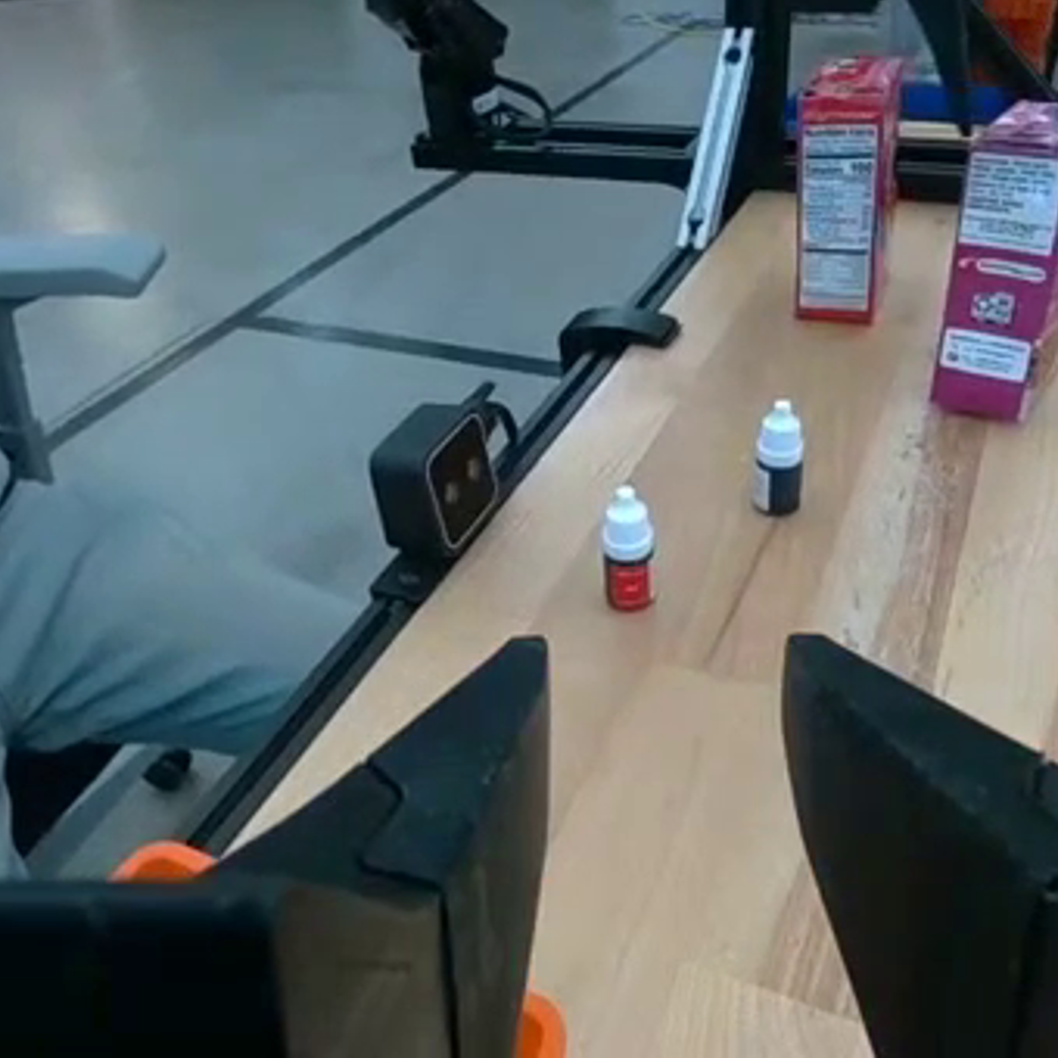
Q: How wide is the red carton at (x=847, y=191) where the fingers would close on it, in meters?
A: 0.049
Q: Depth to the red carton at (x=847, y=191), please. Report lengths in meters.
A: 0.500
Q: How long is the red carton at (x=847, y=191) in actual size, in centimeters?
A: 12.7
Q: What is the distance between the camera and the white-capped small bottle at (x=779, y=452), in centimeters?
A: 39.7
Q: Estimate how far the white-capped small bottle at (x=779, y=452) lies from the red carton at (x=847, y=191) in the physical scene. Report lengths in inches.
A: 7.1
